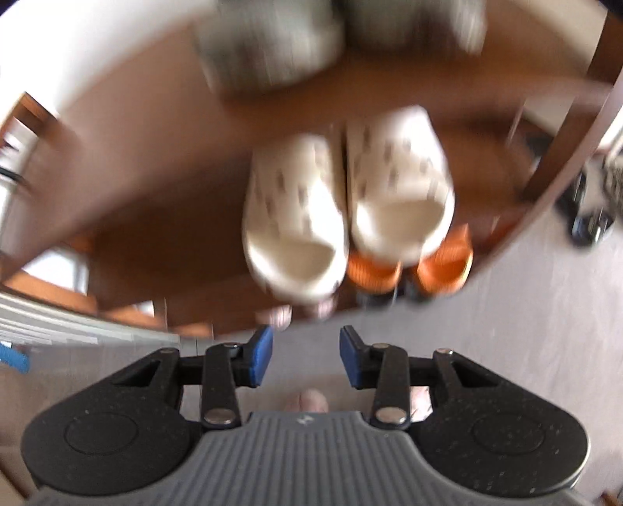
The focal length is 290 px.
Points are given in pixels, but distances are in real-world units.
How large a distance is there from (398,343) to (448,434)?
2.342ft

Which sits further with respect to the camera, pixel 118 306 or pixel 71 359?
pixel 71 359

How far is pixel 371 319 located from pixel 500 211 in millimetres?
515

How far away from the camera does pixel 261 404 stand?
739mm

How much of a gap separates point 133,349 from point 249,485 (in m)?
1.061

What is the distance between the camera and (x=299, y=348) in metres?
0.767

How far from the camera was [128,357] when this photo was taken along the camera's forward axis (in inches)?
33.53

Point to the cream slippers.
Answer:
[343, 202]

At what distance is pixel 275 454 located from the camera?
4.7 centimetres

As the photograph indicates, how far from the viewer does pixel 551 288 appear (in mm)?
644

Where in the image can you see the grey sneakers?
(334, 35)

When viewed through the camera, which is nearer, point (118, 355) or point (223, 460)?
point (223, 460)

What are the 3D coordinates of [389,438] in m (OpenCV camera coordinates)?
(0.016, 0.037, 0.051)

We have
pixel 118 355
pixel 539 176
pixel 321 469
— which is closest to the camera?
pixel 321 469

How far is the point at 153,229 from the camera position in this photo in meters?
0.372

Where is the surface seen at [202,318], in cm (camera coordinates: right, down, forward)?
(-22.1, 11.4, 54.3)

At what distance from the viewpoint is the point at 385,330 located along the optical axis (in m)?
0.731

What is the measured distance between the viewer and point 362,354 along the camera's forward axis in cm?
9.7

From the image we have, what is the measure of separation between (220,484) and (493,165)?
390 millimetres
